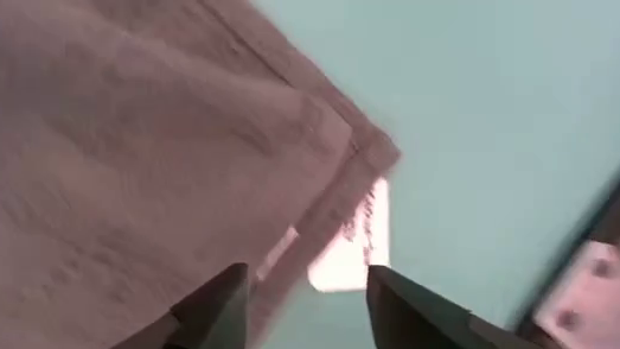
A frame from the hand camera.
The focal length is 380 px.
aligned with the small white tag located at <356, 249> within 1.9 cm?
No

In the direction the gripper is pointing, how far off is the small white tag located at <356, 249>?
About 7.0 cm

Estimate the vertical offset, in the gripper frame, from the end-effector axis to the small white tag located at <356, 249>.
Down: 2.4 cm

